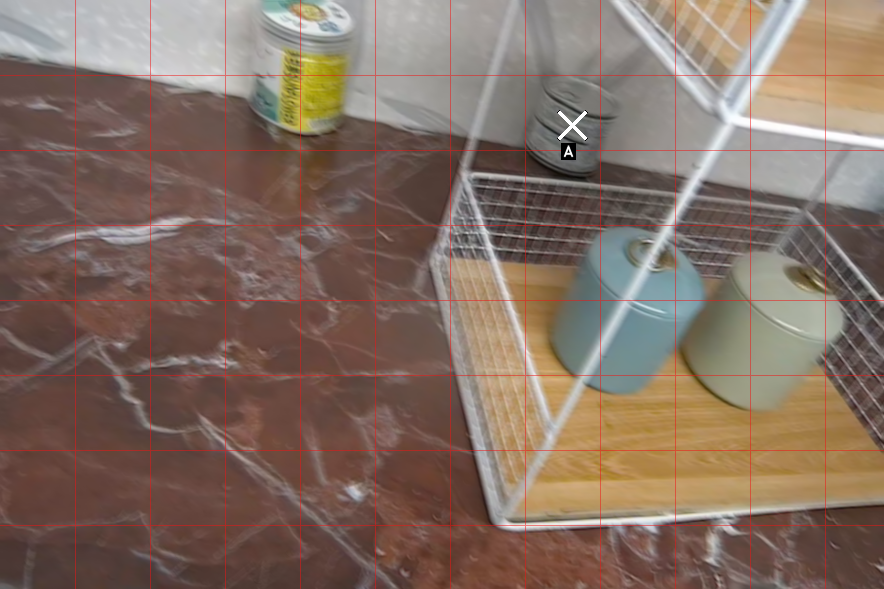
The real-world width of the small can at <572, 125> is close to 68 mm.
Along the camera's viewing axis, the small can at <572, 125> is 612 mm out.
